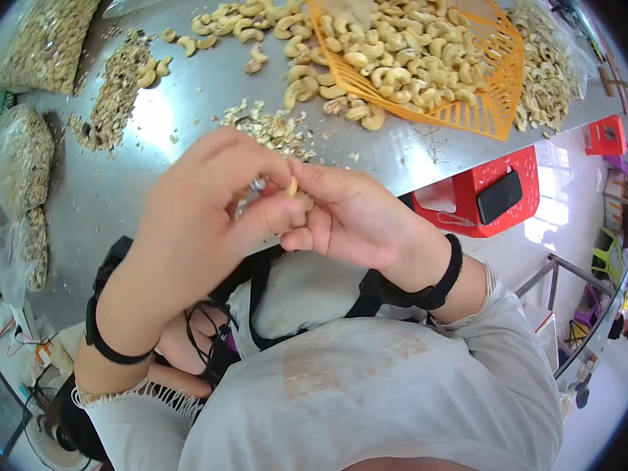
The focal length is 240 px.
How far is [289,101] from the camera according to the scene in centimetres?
19.5

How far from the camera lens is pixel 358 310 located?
0.259 metres

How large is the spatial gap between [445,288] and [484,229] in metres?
0.408

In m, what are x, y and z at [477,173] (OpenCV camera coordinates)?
(0.369, -0.139, 0.441)

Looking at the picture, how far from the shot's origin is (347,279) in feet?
0.895

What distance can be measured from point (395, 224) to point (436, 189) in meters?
0.983

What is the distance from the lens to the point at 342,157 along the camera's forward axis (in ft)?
0.714

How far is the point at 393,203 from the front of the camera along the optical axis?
0.528 ft

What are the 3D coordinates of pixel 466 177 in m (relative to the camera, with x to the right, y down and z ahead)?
(0.348, -0.130, 0.460)

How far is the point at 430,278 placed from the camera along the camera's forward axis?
188mm

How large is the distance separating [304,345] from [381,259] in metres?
0.107

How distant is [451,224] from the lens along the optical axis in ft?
1.875

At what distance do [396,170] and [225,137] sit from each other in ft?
0.556

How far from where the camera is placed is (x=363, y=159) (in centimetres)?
21.9

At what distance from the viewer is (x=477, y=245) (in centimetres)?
109.4

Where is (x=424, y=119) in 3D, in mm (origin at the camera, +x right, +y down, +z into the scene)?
(88, -91, 160)
